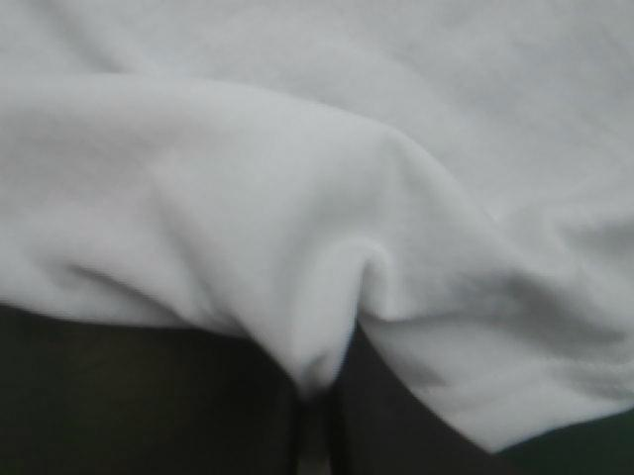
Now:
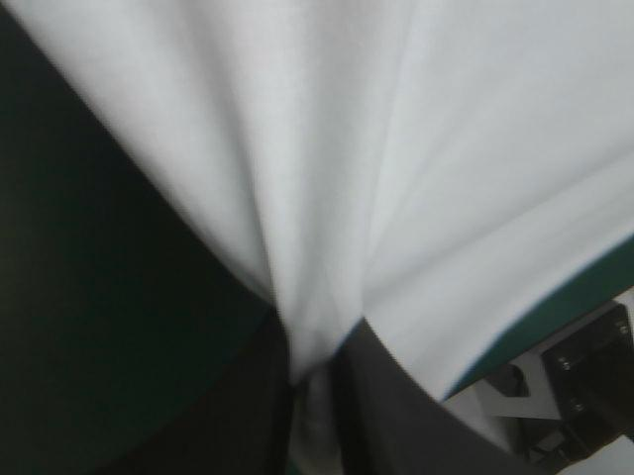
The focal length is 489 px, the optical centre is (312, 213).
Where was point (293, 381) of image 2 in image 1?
on the gripper
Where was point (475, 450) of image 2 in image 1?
on the gripper
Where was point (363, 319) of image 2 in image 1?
on the gripper
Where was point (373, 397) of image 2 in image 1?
on the gripper
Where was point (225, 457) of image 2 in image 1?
on the gripper
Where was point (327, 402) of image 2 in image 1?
on the gripper
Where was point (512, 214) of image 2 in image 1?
out of view
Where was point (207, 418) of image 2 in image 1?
on the gripper
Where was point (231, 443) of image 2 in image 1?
on the gripper
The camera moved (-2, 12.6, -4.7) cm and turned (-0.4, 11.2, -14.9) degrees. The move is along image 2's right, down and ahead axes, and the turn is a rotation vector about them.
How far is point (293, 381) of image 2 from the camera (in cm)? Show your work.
In image 1: it moves with the camera, so can't triangulate
Estimated depth ≈ 9.7 cm
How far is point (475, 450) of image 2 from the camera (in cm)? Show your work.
In image 1: it moves with the camera, so can't triangulate
Estimated depth ≈ 6.3 cm
